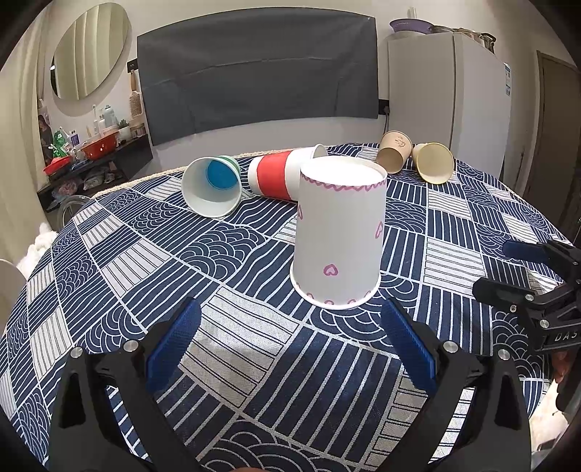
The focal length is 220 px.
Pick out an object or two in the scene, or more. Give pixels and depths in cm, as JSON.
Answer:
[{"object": "fridge", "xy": [447, 91], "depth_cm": 56.4}]

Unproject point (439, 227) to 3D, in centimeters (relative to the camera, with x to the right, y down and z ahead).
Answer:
(18.0, -1.1, 22.4)

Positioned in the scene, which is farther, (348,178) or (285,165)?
(285,165)

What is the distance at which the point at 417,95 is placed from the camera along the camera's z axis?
2.443ft

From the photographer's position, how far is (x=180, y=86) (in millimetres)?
750

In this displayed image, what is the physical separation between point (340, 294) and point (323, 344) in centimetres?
3.6

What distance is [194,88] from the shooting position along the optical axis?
77.4 cm

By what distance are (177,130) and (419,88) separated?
113.9 cm

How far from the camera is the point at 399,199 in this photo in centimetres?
28.1

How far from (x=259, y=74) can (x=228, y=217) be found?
879 millimetres

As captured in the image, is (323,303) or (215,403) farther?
(323,303)

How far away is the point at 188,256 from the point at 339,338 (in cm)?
16.1

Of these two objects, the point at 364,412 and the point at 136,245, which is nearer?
the point at 364,412

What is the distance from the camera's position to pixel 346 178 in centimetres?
11.6

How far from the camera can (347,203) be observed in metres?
0.114

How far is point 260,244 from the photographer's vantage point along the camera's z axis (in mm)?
218

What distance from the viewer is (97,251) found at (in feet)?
0.726

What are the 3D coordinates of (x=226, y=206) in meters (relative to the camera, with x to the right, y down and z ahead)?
(-0.081, -0.039, 0.275)
